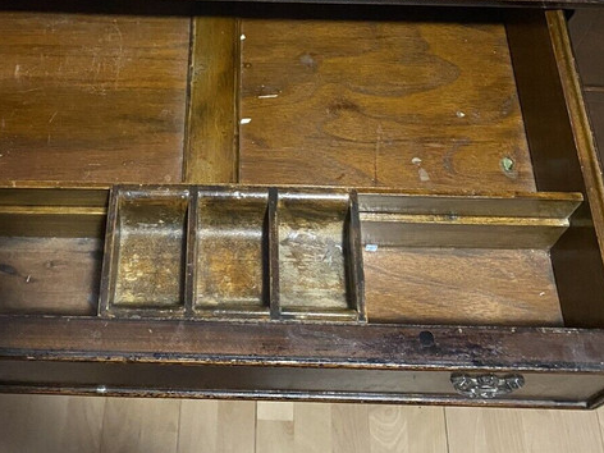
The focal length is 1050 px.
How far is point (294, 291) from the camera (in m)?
1.209
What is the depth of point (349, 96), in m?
1.314
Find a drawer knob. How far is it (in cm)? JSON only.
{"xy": [486, 385], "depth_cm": 111.2}
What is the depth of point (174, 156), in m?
1.265
